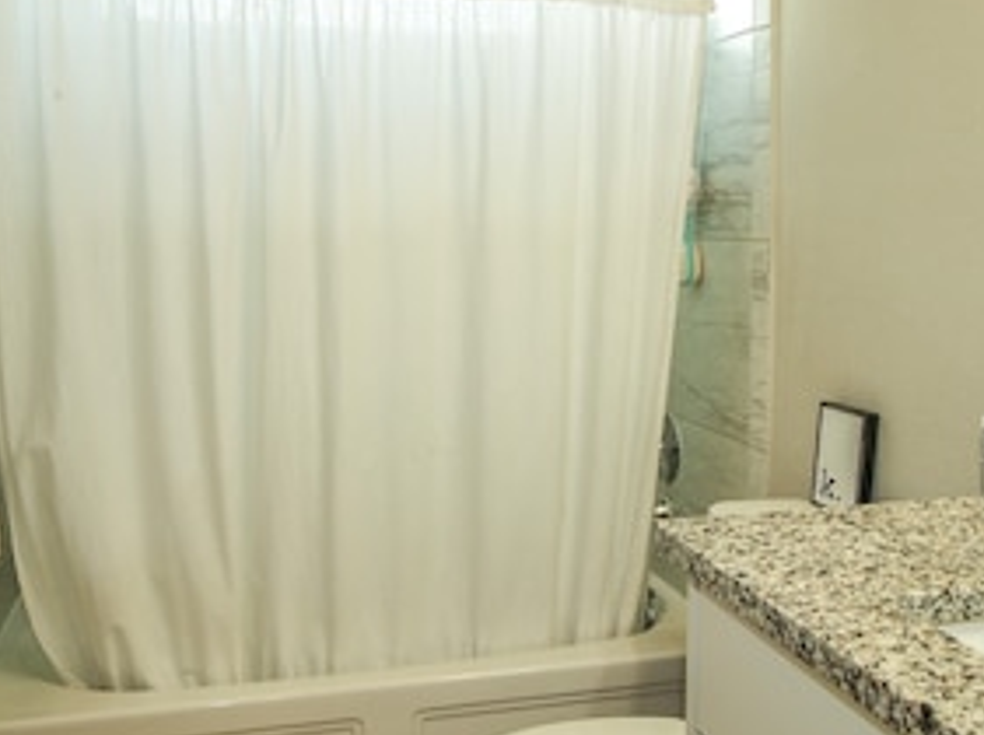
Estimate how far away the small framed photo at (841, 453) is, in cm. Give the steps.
Endpoints: (849, 404), (840, 506)
Physical span ≈ 17.9 cm
Span in pixels = sqrt((849 - 840)^2 + (506 - 404)^2) = 102 px
Focal length ≈ 940 px
Depth = focal length * physical span / span in pixels = 940 * 17.9 / 102 = 165.0 cm
